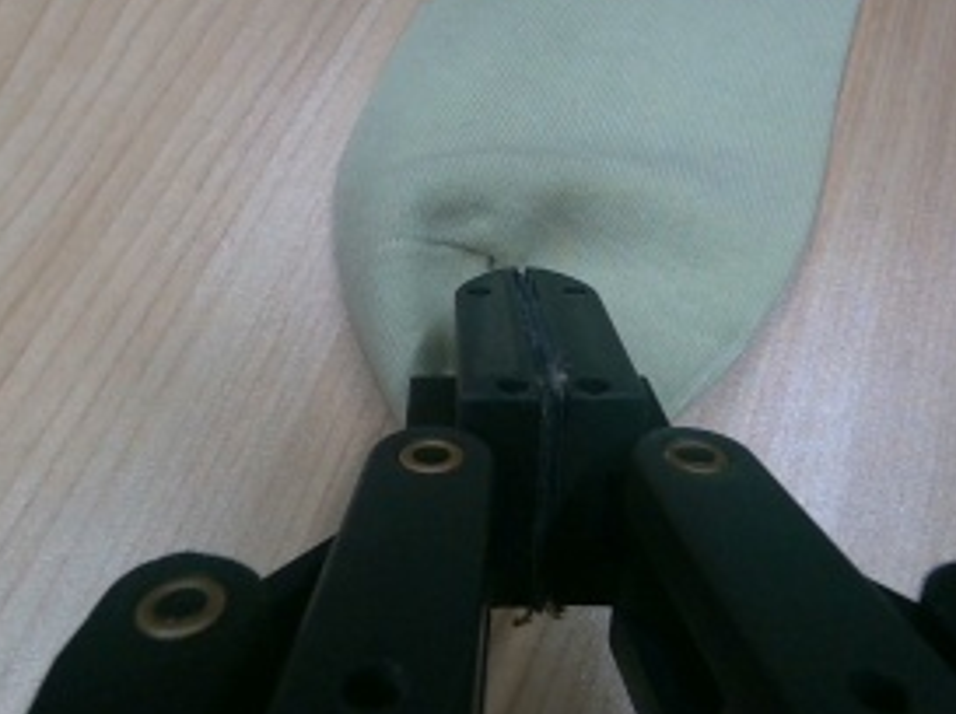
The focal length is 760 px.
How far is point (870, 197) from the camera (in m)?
0.125
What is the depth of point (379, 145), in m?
0.127
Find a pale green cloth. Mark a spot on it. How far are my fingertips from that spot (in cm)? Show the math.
Where the fingertips would meet: pixel (513, 362), depth ≈ 11.4 cm
Pale green cloth: pixel (590, 141), depth ≈ 11.3 cm
Forward = object depth - fingertip depth = 11.3 - 11.4 = -0.1 cm
Right of the fingertips ≈ 1.1 cm
Down from the fingertips ≈ -3.3 cm
Distance = sqrt(forward^2 + right^2 + down^2) = sqrt((-0.1)^2 + 1.1^2 + (-3.3)^2) = 3.5 cm
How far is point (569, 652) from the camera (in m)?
0.097
